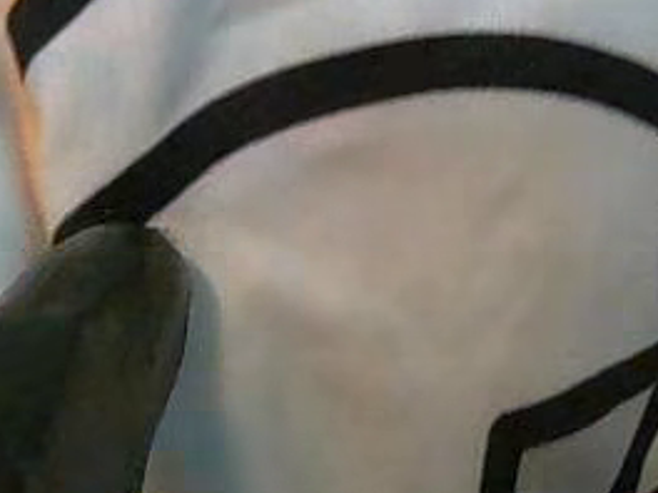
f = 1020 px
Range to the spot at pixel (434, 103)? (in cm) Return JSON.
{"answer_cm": 10.8}
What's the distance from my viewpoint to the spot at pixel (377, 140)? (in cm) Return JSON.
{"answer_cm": 10.8}
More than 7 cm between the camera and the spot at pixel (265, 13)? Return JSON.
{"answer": true}
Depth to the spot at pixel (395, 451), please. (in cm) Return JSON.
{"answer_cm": 11.9}
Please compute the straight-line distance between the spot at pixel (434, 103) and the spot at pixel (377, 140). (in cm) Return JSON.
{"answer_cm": 0.7}
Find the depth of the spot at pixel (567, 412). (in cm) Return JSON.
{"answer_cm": 12.6}
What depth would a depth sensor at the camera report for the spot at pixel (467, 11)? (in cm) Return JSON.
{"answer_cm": 10.7}
